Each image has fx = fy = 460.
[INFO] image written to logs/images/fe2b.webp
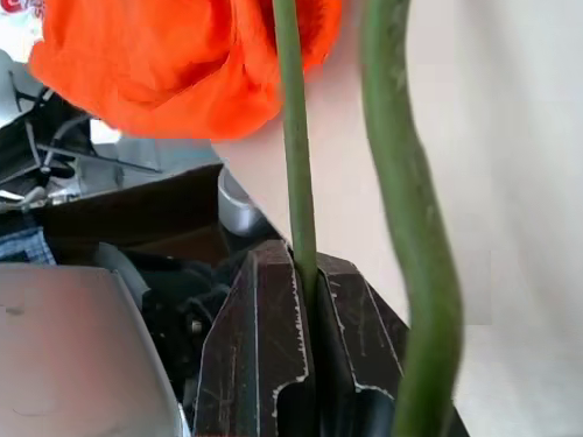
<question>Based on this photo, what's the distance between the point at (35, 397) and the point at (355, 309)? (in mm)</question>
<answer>198 mm.</answer>
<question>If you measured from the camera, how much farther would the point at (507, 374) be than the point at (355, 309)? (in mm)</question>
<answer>57 mm.</answer>
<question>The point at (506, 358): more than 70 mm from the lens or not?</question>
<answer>Yes.</answer>
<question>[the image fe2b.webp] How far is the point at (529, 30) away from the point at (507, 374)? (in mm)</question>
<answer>88 mm.</answer>
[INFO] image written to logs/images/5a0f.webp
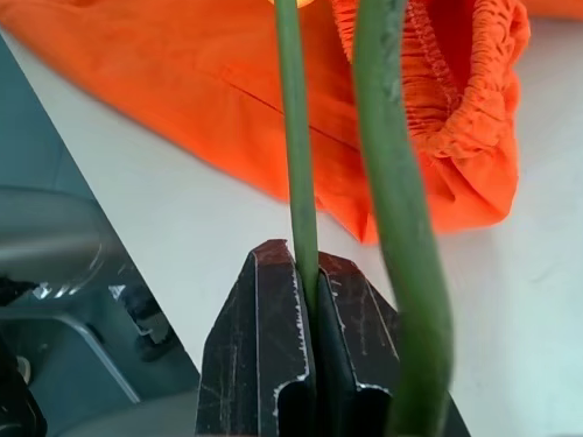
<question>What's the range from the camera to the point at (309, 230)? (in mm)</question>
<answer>80 mm.</answer>
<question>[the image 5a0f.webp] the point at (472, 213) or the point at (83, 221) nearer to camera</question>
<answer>The point at (472, 213).</answer>
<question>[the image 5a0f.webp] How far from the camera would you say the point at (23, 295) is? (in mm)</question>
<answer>413 mm.</answer>
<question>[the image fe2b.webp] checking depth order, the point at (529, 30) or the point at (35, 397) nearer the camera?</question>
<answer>The point at (529, 30).</answer>
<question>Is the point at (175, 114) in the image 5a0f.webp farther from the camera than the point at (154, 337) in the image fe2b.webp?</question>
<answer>No.</answer>
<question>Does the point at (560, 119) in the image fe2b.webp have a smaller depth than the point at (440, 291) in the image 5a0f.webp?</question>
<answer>No.</answer>
